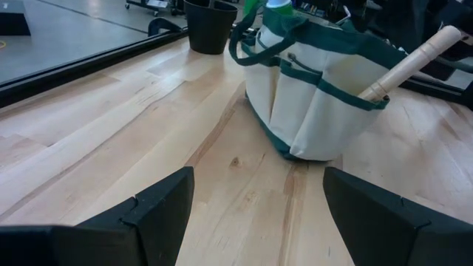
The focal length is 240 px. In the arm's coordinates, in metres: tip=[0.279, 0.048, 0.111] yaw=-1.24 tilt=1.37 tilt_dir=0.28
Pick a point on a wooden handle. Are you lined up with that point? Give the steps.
Wooden handle: at (414, 63)
Spot straight below the gripper: below the picture
Error right in the picture ≈ 0.126 m
Error up in the picture ≈ 0.112 m
Picture right, in the arm's axes = (cos(yaw), sin(yaw)) = (cos(-1.24), sin(-1.24)) = (0.325, -0.946)
Picture up, in the arm's axes = (-sin(yaw), cos(yaw)) = (0.946, 0.325)
Move = error right × picture right + error up × picture up = 0.126 × (0.325, -0.946) + 0.112 × (0.946, 0.325) = (0.147, -0.083) m
New position = tip + move = (0.279, 0.048) + (0.147, -0.083) = (0.426, -0.035) m
Length of the move = √(0.147² + (-0.083)²) = 0.169 m
Lined up (within 0.02 m)? 0.169 ≥ 0.02, so no
